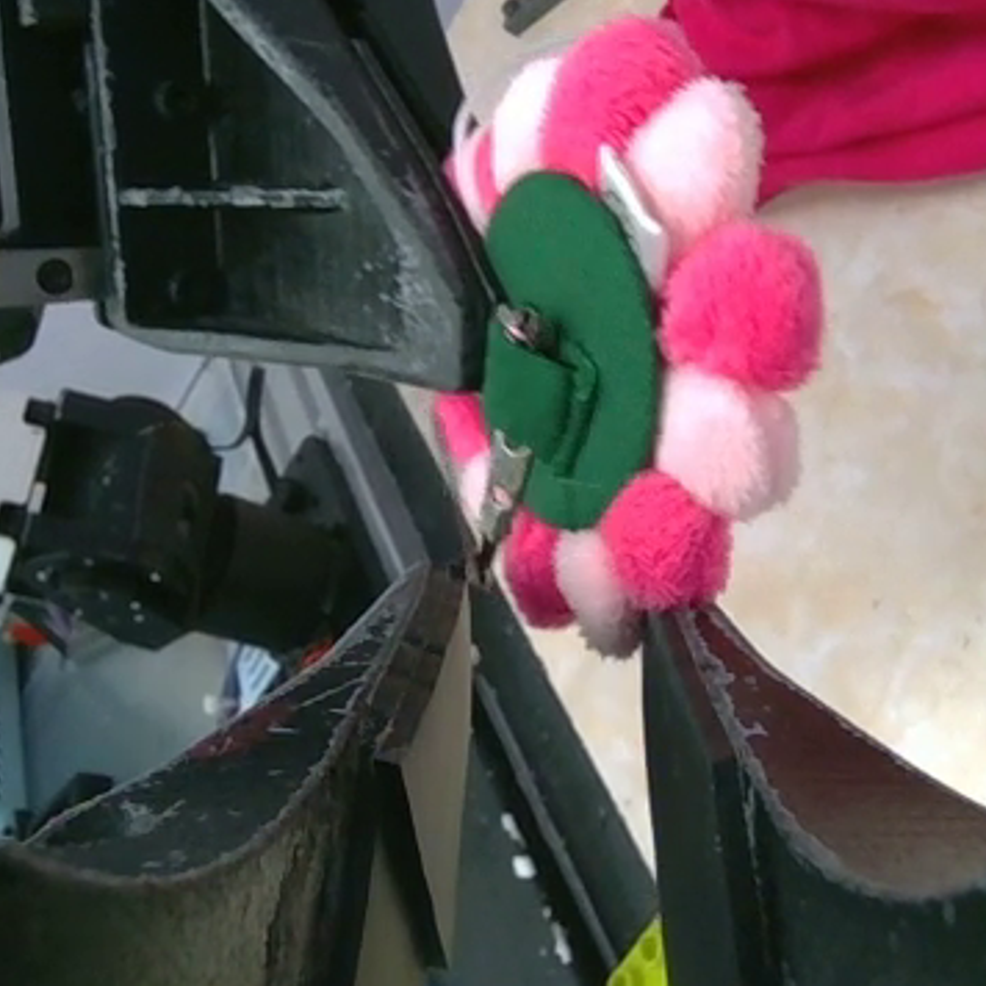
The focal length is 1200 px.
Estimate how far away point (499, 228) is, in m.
0.14
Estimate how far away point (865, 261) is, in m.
0.38
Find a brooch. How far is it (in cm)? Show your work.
Location: (602, 342)
Endpoints: (617, 655), (646, 21)
Apparent size = sqrt((646 - 617)**2 + (655 - 21)**2) = 635 px
True size ~ 7.0 cm
Distance = focal length * true size / apparent size = 1200 * 7.0 / 635 = 13.2 cm
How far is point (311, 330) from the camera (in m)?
0.17
